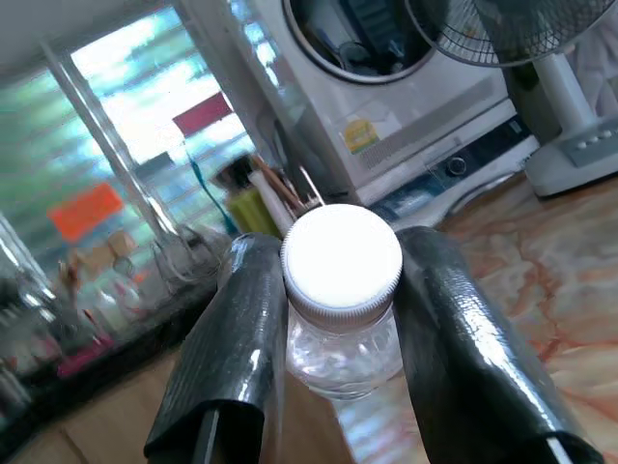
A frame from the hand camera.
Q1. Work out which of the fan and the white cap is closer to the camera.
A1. the white cap

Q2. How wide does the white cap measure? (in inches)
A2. about 1.0 inches

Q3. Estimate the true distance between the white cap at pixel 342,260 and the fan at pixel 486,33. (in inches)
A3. about 27.7 inches

